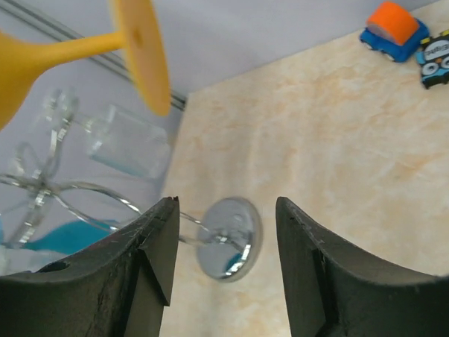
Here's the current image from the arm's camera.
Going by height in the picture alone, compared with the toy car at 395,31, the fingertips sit lower.
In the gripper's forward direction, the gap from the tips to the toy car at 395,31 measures 31.8 centimeters.
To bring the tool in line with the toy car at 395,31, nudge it right.
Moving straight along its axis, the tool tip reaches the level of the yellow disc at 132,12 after 4.9 centimeters.
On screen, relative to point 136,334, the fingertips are higher.
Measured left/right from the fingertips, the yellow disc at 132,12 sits 3.7 centimeters left.
